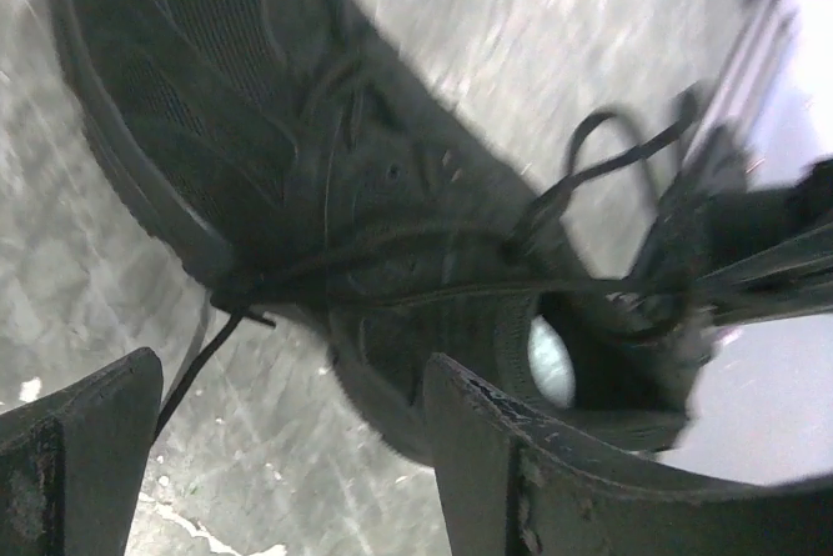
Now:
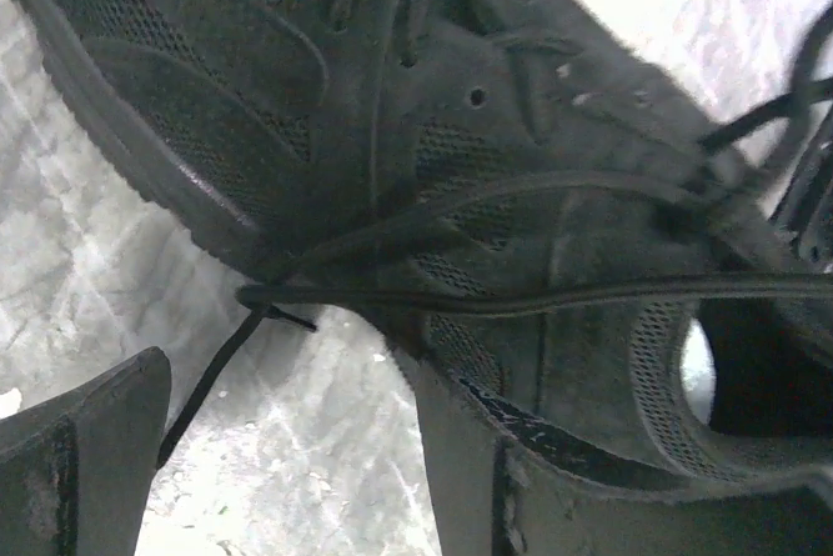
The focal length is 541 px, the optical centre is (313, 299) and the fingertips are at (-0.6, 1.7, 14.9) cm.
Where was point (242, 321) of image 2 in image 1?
[218, 331]
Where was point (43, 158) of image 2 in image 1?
[74, 200]
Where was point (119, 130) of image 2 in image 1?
[141, 182]
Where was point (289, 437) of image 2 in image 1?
[249, 432]
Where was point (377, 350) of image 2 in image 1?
[321, 364]
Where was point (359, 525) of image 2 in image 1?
[304, 512]
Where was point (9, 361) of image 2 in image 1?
[34, 355]
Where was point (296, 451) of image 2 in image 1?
[255, 444]
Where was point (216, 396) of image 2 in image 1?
[193, 394]
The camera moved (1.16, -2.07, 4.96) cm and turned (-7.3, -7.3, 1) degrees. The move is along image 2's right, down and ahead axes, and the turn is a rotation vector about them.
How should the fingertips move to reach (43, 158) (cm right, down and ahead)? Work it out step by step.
Same point in image 1: (74, 200)
Lens distortion: small
Without the rotation = (74, 200) rotated by (7.3, 7.3, -1) degrees = (144, 137)
Shift in x = 144 - 43 = 101 px
Pixels from centre = 144 - 313 = -169 px
Depth = (focal length × move right - pixels from centre × move ahead) / shift = (541 × 1.16 - (-169) × 4.96) / 101 = (627.56 - (-838.24)) / 101 = 1465.8 / 101 = 14.5 cm
Right of the camera = (x - centre x) × depth / focal length = (43 - 313) × 14.5 / 541 = -7.2 cm
Down from the camera = (y - centre y) × depth / focal length = (158 - 299) × 14.5 / 541 = -3.8 cm
From the fingertips = (right, down, depth) - fingertips = (-7.2, -3.8, 14.5) - (-0.6, 1.7, 14.9) = (-6.6, -5.5, -0.4) cm
Would the fingertips close on that exact spot? no
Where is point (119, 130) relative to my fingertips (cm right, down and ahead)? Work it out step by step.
Same point in image 1: (141, 182)
Lens distortion: small
Without the rotation = (141, 182) rotated by (7.3, 7.3, -1) degrees = (207, 115)
Shift in x = 207 - 119 = 88 px
Pixels from centre = 207 - 313 = -106 px
Depth = (focal length × move right - pixels from centre × move ahead) / shift = (541 × 1.16 - (-106) × 4.96) / 88 = (627.56 - (-525.76)) / 88 = 1153.32 / 88 = 13.1 cm
Right of the camera = (x - centre x) × depth / focal length = (119 - 313) × 13.1 / 541 = -4.7 cm
Down from the camera = (y - centre y) × depth / focal length = (130 - 299) × 13.1 / 541 = -4.1 cm
From the fingertips = (right, down, depth) - fingertips = (-4.7, -4.1, 13.1) - (-0.6, 1.7, 14.9) = (-4.1, -5.8, -1.8) cm
Would the fingertips close on that exact spot? no
